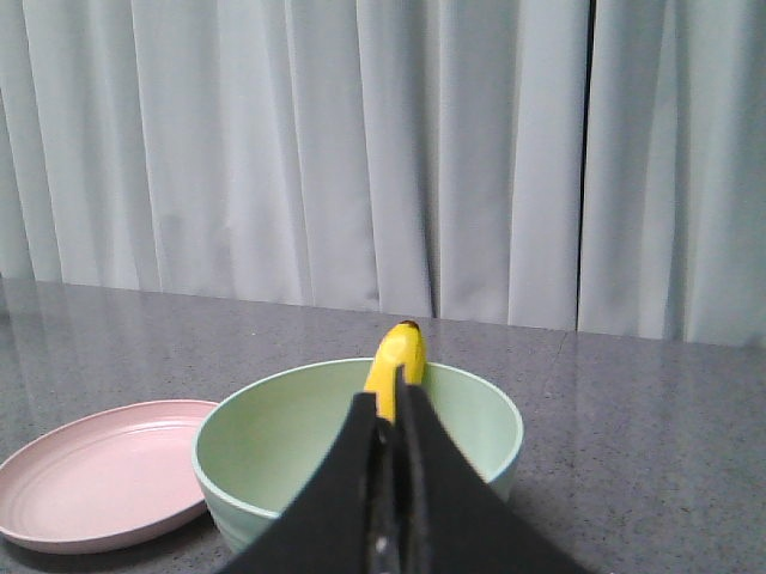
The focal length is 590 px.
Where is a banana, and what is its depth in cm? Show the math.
Pixel: (402, 346)
Edge pixels: (374, 361), (421, 378)
Size in the image = sqrt((421 - 374)**2 + (378 - 361)**2) = 50 px
Physical size ~ 3.6 cm
Distance = focal length * physical size / size in the image = 590 * 3.6 / 50 = 42.5 cm
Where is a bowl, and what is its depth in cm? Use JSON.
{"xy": [261, 443], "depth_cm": 41.6}
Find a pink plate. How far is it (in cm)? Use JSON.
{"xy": [104, 483], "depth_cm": 47.8}
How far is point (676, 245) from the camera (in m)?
0.722
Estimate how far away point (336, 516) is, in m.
0.072
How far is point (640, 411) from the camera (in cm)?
56.5
